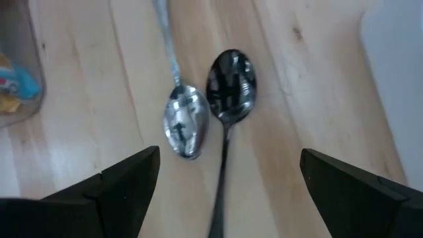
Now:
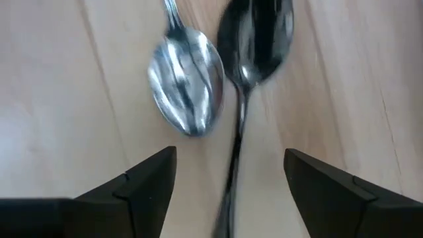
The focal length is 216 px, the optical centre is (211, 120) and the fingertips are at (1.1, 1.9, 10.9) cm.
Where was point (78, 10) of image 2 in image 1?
[122, 76]
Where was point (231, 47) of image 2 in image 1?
[216, 96]
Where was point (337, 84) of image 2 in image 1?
[300, 120]
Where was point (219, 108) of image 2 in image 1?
[204, 140]
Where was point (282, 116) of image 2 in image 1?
[257, 144]
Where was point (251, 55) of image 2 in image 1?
[227, 102]
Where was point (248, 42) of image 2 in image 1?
[225, 94]
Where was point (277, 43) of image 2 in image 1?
[245, 93]
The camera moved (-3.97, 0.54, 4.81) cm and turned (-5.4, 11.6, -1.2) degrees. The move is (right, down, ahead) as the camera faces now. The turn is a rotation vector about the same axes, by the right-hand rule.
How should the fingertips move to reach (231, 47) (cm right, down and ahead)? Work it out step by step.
Same point in image 1: (216, 96)
Lens distortion: small
Corrected for the turn = (216, 96) rotated by (5.4, -11.6, 1.2) degrees = (172, 74)
Disparity in x = 172 - 231 = -59 px
Pixels from centre = 172 - 211 = -39 px
Depth = (focal length * move right - pixels from centre * move ahead) / disparity = (216 * (-3.97) - (-39) * 4.81) / (-59) = (-857.52 - (-187.59)) / (-59) = -669.93 / (-59) = 11.4 cm
Right of the camera = (x - centre x) * depth / focal length = (231 - 211) * 11.4 / 216 = 1.1 cm
Down from the camera = (y - centre y) * depth / focal length = (47 - 120) * 11.4 / 216 = -3.9 cm
Offset = (right, down, depth) - fingertips = (1.1, -3.9, 11.4) - (1.1, 1.9, 10.9) = (0.0, -5.8, 0.5) cm
Between the fingers? no
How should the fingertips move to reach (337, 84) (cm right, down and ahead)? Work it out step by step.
Same point in image 1: (300, 120)
Lens distortion: small
Corrected for the turn = (300, 120) rotated by (5.4, -11.6, 1.2) degrees = (253, 101)
Disparity in x = 253 - 337 = -84 px
Pixels from centre = 253 - 211 = 42 px
Depth = (focal length * move right - pixels from centre * move ahead) / disparity = (216 * (-3.97) - 42 * 4.81) / (-84) = (-857.52 - 202.02) / (-84) = -1059.54 / (-84) = 12.6 cm
Right of the camera = (x - centre x) * depth / focal length = (337 - 211) * 12.6 / 216 = 7.3 cm
Down from the camera = (y - centre y) * depth / focal length = (84 - 120) * 12.6 / 216 = -2.1 cm
Offset = (right, down, depth) - fingertips = (7.3, -2.1, 12.6) - (1.1, 1.9, 10.9) = (6.2, -4.0, 1.7) cm
Between the fingers? no
